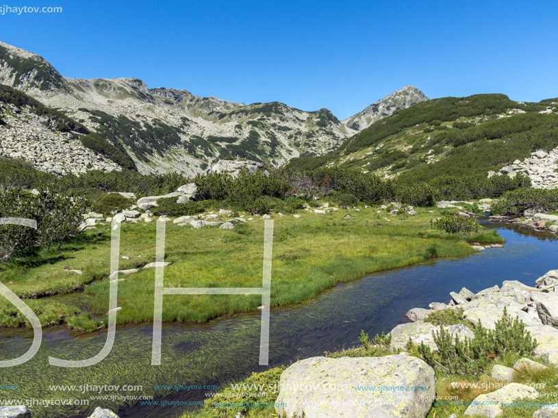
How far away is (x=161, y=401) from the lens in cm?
908

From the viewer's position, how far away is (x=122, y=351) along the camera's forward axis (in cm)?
1173

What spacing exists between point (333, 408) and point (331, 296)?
12770mm

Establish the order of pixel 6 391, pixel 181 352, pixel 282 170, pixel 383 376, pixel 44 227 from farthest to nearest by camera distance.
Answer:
pixel 282 170 → pixel 44 227 → pixel 181 352 → pixel 6 391 → pixel 383 376

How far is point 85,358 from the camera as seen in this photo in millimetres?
11142

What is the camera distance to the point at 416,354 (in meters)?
9.36

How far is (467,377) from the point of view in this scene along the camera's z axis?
751cm

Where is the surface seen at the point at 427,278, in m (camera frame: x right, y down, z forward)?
(11.00, 5.15, 21.50)

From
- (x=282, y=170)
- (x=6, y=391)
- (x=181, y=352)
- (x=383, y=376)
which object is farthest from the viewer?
(x=282, y=170)

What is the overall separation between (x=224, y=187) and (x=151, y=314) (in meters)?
43.2

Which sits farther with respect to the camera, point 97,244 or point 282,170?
point 282,170

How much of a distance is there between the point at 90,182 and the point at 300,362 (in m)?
84.3

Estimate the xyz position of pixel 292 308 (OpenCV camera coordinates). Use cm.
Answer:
(78, 577, 1669)

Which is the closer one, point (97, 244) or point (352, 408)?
point (352, 408)

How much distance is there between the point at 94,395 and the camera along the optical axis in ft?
30.3

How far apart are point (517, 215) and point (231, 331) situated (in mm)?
55186

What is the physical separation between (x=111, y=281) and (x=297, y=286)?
12296mm

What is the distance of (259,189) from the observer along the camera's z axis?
55709mm

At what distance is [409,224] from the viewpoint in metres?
40.2

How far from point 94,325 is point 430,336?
1486cm

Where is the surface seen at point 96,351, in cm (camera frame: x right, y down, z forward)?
(-750, 589, 1174)

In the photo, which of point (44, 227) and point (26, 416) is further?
point (44, 227)

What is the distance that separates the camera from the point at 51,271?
20121mm
